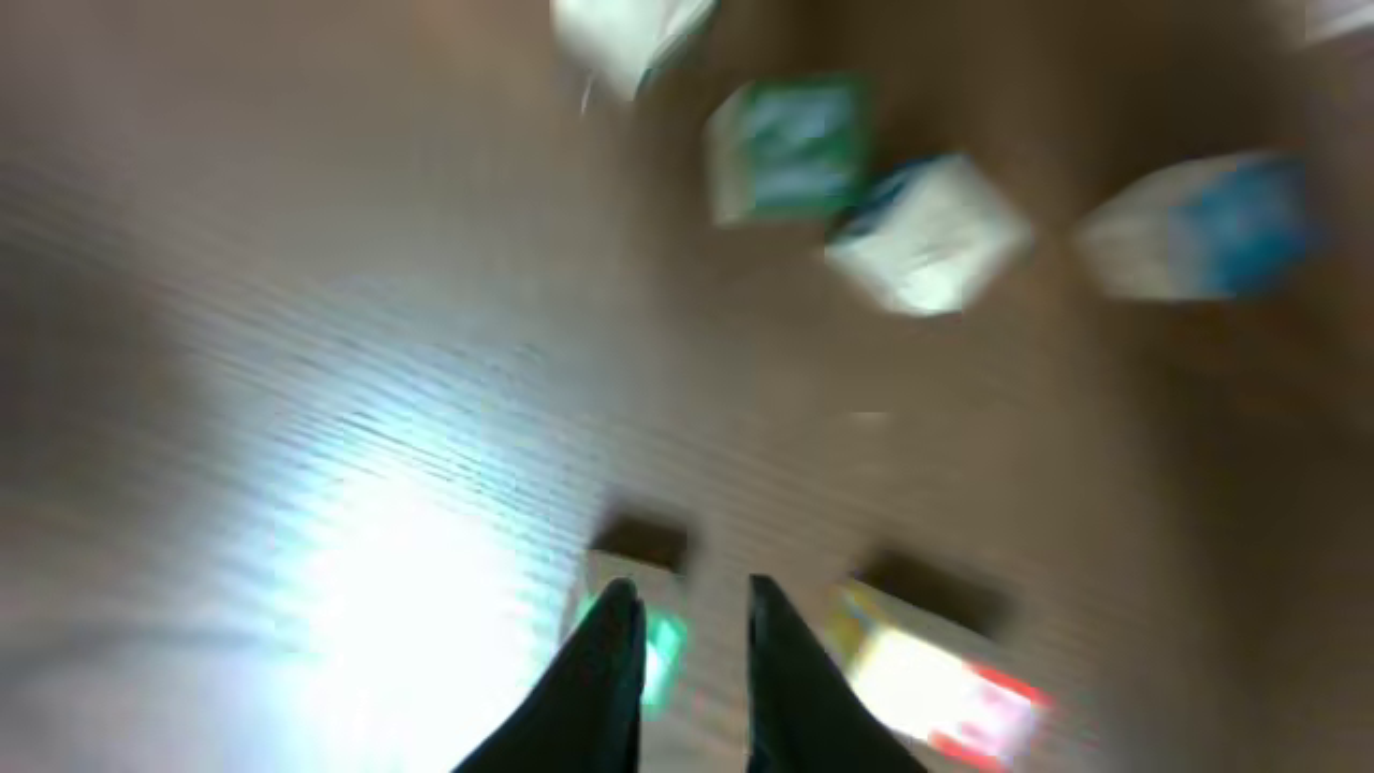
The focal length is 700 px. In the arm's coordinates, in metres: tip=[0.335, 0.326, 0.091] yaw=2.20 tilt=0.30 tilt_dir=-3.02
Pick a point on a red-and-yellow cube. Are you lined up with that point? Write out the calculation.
Red-and-yellow cube: pixel (943, 692)
Spot straight below the gripper: (626, 448)
Offset right in the picture ≈ 0.086 m
Offset up in the picture ≈ -0.066 m
Picture right, in the arm's axes = (cos(yaw), sin(yaw)) = (cos(2.20), sin(2.20)) = (-0.589, 0.808)
Picture up, in the arm's axes = (-sin(yaw), cos(yaw)) = (-0.808, -0.589)
Move = offset right · picture right + offset up · picture up = 0.086 · (-0.589, 0.808) + (-0.066) · (-0.808, -0.589) = (0.003, 0.108) m
Goal = tip + move = (0.335, 0.326) + (0.003, 0.108) = (0.338, 0.434) m
Distance to move = √(0.003² + 0.108²) = 0.108 m
Lined up (within 0.02 m)? 0.108 ≥ 0.02, so no
